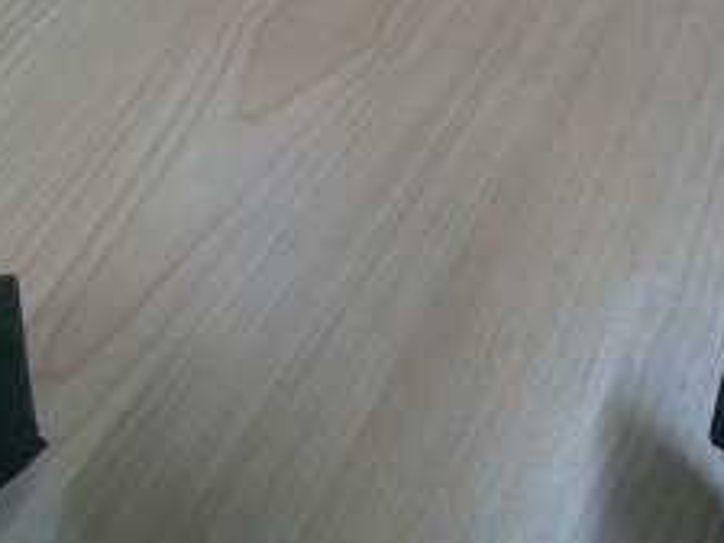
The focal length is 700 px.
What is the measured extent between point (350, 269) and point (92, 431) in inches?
1.91

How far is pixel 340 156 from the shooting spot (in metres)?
0.129

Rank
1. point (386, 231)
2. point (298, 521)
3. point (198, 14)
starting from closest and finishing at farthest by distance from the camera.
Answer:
point (298, 521) < point (386, 231) < point (198, 14)

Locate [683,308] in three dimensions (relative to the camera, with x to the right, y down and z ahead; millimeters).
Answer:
(51, 6, 116)

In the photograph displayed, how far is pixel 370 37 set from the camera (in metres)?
0.144

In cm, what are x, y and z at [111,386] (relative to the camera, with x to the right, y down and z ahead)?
(-4.0, 1.8, 10.8)

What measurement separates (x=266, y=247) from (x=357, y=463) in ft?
0.131

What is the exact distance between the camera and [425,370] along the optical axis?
4.34 inches

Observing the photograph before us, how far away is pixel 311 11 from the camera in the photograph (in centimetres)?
14.8

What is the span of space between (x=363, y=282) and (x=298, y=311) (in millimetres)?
12

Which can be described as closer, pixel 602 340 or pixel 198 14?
pixel 602 340

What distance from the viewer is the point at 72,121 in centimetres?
13.3

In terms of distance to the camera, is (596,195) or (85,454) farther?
(596,195)

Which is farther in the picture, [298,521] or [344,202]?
[344,202]

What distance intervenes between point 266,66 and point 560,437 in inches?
3.49

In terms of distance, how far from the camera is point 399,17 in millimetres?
147

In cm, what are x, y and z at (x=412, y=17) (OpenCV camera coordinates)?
(1.0, -5.2, 14.7)

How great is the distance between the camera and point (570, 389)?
109 mm

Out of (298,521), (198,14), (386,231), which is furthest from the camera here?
(198,14)

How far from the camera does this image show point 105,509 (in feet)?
0.324

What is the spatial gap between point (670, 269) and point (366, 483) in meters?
0.061

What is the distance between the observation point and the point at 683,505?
0.101 metres

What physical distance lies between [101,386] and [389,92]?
0.076 metres
